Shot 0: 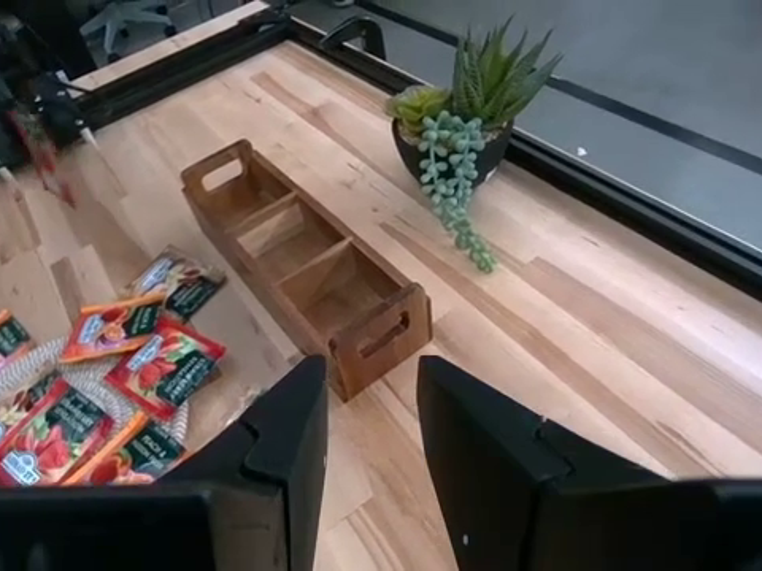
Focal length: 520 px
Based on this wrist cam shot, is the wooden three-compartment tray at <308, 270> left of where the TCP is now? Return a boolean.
True
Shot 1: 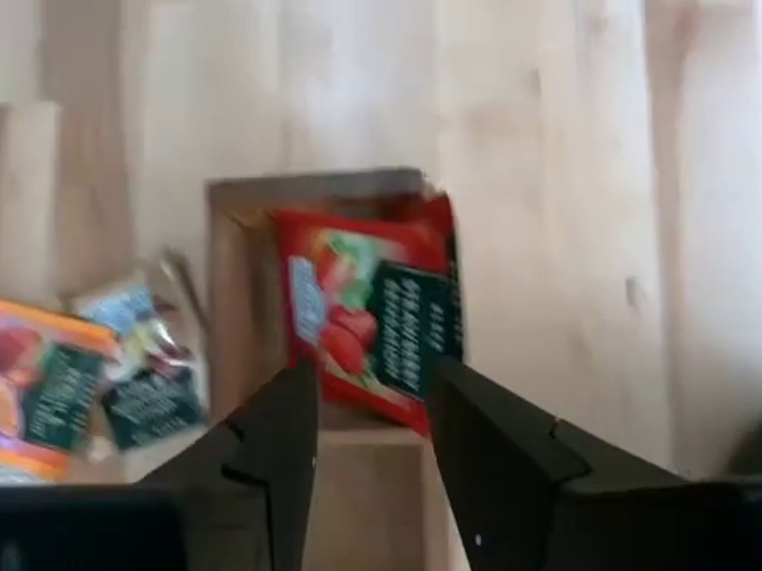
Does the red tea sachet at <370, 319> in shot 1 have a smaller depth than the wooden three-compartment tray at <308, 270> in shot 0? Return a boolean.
True
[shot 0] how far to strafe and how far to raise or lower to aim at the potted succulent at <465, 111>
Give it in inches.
right 3.6, up 1.7
